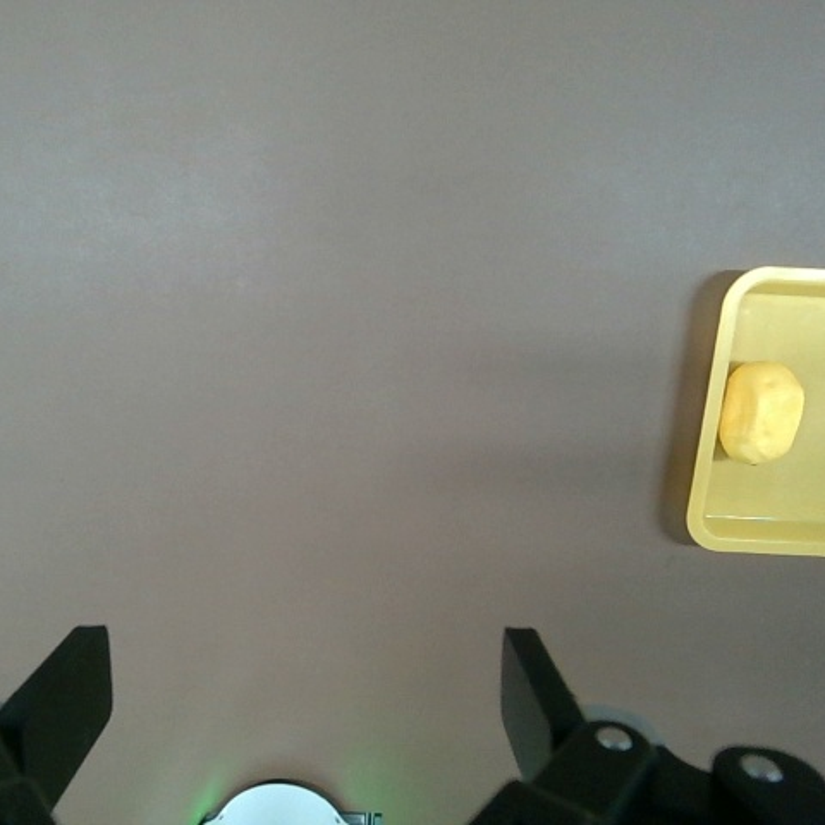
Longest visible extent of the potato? 9.0 cm.
